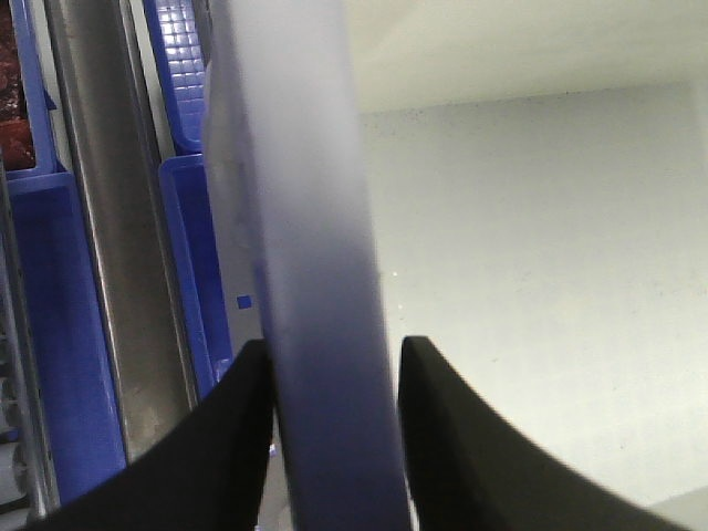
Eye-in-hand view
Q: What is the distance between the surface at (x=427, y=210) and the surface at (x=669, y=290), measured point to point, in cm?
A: That's roughly 16.4 centimeters.
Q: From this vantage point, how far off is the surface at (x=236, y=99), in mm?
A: 88 millimeters or so.
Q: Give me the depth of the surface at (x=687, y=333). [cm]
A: Maybe 33.9 centimeters.
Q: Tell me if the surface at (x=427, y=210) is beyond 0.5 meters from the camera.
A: No.
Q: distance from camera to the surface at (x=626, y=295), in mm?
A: 330 millimeters from the camera.
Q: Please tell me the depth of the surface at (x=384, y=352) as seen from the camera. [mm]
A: I'd estimate 90 millimeters.
